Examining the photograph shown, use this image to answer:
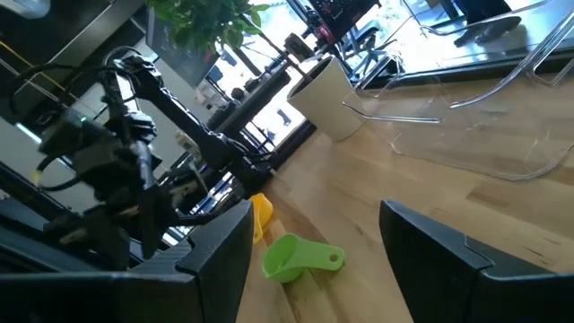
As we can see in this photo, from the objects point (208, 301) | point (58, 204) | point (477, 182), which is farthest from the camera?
point (58, 204)

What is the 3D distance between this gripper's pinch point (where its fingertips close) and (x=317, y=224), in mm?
351

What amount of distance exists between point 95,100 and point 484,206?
3935mm

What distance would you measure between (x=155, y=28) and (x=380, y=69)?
1.044 m

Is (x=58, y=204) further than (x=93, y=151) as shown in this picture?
Yes

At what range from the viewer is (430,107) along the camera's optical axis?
1.507 feet

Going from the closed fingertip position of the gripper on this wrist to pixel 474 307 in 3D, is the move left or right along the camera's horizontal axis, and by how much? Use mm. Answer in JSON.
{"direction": "right", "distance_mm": 27}

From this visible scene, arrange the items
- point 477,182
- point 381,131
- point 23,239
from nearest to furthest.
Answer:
point 477,182 → point 381,131 → point 23,239

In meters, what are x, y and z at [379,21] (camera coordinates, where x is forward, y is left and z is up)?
(3.453, -1.038, 1.678)

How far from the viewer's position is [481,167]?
0.306m

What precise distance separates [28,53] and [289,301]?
403.0 centimetres

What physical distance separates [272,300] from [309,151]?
0.380 meters

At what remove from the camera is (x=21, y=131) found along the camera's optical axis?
303.7 cm

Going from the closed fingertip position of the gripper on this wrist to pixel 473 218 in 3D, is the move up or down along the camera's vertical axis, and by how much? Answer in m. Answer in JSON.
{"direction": "down", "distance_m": 0.034}

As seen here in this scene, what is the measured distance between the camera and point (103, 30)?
123.08 inches

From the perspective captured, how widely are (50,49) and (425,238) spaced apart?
412.8 cm

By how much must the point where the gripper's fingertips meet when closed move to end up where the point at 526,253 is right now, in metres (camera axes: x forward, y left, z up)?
(0.110, -0.168, -0.051)

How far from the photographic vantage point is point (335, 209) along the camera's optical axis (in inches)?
17.52

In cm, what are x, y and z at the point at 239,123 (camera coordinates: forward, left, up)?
(113.8, 21.0, 15.3)

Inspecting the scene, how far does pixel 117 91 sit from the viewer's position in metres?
0.519

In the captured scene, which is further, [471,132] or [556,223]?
[471,132]

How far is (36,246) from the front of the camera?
2.372 metres

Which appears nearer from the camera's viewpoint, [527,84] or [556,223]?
[556,223]

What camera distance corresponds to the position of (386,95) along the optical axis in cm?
61.4

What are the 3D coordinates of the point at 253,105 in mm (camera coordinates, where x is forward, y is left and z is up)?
(1163, 158, 228)

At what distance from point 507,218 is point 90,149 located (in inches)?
17.43

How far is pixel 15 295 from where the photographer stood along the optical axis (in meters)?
0.034
